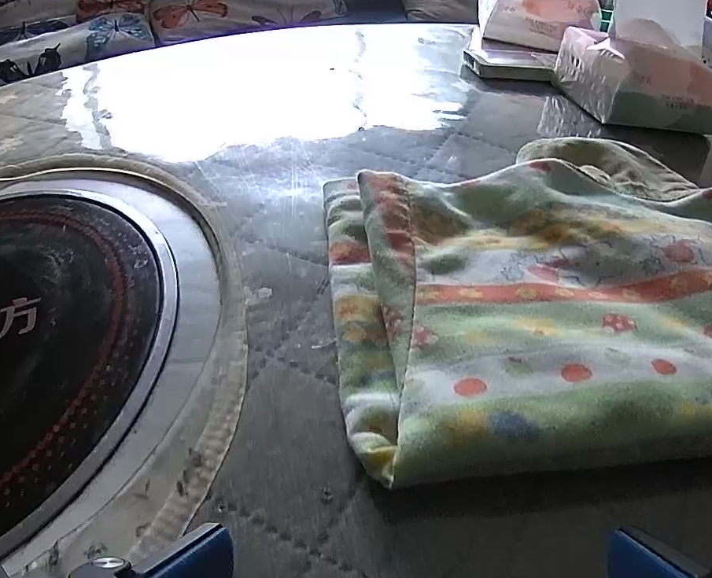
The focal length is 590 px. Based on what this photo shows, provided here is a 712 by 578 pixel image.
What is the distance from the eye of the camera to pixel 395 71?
1.454 ft

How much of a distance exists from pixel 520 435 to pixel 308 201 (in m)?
0.167

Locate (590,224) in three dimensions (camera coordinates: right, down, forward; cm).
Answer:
(10.1, -3.1, 24.2)

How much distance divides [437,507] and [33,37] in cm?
174.0

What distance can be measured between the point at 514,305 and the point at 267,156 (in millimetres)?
175

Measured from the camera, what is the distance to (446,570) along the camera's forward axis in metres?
0.150

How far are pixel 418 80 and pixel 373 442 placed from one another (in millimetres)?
336

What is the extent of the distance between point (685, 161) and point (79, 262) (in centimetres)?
39.3

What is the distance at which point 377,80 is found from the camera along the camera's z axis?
0.424 metres

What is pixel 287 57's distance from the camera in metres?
0.460

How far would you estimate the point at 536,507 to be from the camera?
0.542ft

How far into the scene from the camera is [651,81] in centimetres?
37.5

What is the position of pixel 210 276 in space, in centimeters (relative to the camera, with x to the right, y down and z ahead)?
(-6.3, -0.7, 24.8)

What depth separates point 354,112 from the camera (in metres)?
0.372

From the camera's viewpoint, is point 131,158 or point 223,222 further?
point 131,158

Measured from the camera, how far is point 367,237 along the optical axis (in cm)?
25.1

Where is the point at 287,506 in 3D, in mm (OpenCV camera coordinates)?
(-21, 63, 164)

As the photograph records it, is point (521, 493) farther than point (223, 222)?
No

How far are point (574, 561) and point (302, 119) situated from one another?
0.301 m

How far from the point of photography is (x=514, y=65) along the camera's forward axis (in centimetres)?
44.7

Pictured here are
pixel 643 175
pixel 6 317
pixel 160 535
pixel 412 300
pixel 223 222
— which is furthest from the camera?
pixel 643 175

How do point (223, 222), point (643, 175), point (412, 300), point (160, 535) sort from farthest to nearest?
point (643, 175) → point (223, 222) → point (412, 300) → point (160, 535)
